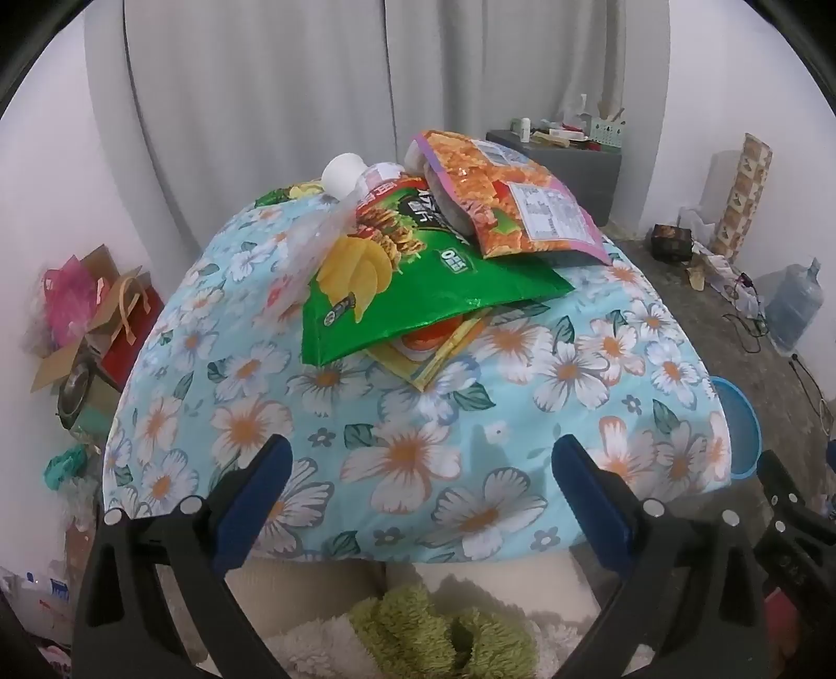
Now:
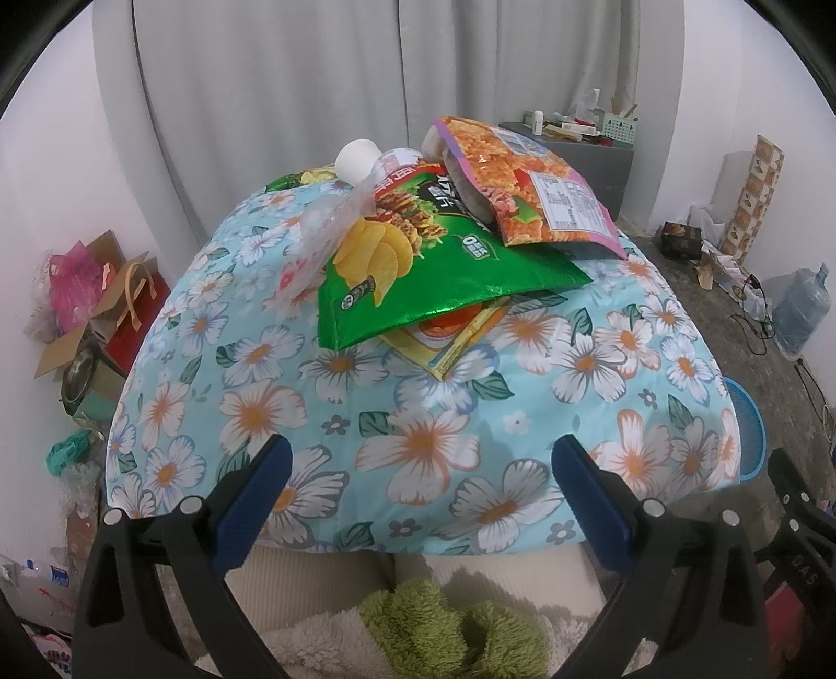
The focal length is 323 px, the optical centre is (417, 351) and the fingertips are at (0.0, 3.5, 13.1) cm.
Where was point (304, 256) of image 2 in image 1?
[290, 272]
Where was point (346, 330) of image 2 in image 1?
[328, 347]
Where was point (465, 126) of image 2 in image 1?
[445, 139]
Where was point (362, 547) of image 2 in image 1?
[349, 555]
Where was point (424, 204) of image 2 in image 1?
[404, 219]
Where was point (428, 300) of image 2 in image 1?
[407, 314]
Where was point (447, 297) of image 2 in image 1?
[426, 311]
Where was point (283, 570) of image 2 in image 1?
[274, 579]
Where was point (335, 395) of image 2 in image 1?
[321, 408]
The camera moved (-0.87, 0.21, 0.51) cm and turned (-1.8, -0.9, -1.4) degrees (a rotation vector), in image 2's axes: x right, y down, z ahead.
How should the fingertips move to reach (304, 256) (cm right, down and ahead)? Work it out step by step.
Same point in image 1: (290, 272)
Lens distortion: small
Without the rotation = (290, 272) rotated by (1.8, 0.9, 1.4) degrees = (297, 259)
Parallax in x = 297 - 304 = -7 px, too small to triangulate
Estimated depth: about 25.8 cm
Right of the camera: about -9.8 cm
Down from the camera: about -8.2 cm
From the fingertips = (right, down, depth) - fingertips = (-9.8, -8.2, 25.8) - (0.0, 3.5, 13.1) = (-9.8, -11.7, 12.7) cm
Would closing now pinch that exact spot? no
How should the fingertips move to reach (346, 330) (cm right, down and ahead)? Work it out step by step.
Same point in image 1: (328, 347)
Lens distortion: too large to triangulate
Estimated depth: about 17.8 cm
Right of the camera = (x - centre x) * depth / focal length = (346 - 417) * 17.8 / 323 = -3.9 cm
Down from the camera = (y - centre y) * depth / focal length = (330 - 351) * 17.8 / 323 = -1.2 cm
From the fingertips = (right, down, depth) - fingertips = (-3.9, -1.2, 17.8) - (0.0, 3.5, 13.1) = (-3.9, -4.7, 4.7) cm
Would closing now pinch that exact spot? no
